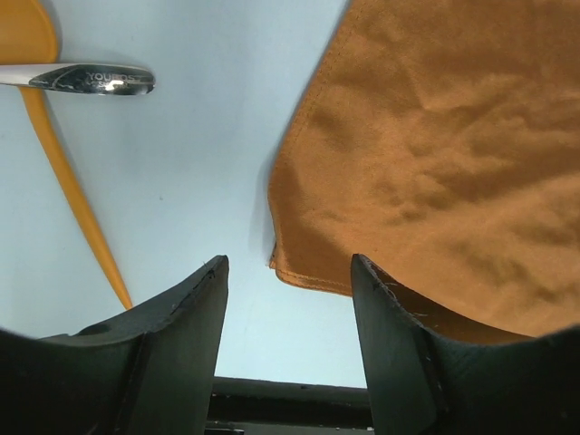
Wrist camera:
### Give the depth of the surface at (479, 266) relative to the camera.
~23.9 centimeters

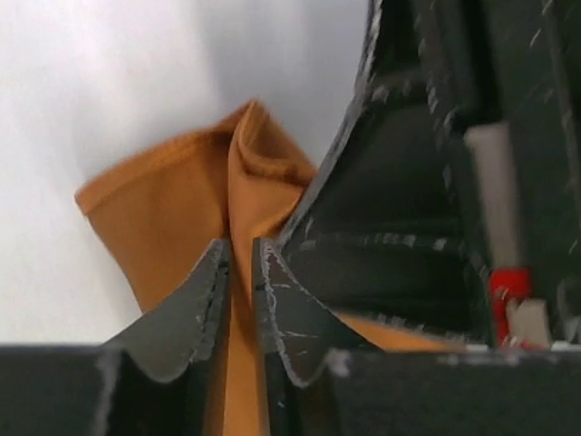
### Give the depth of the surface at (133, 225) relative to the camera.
~19.1 centimeters

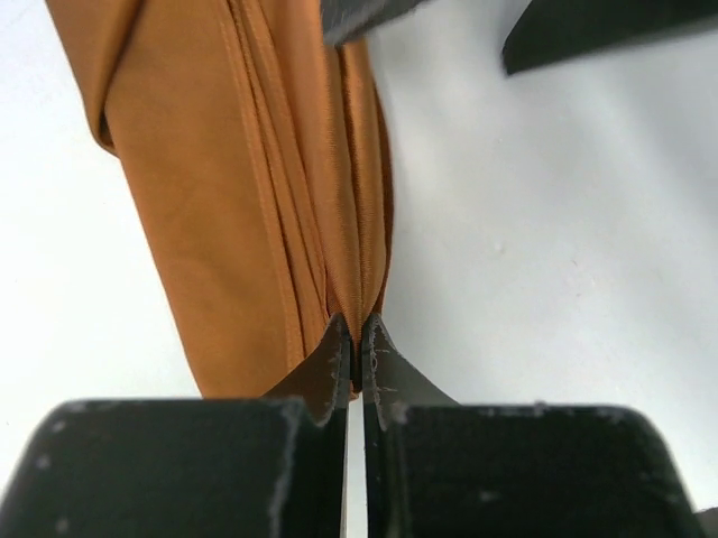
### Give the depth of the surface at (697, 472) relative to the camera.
~18.2 centimeters

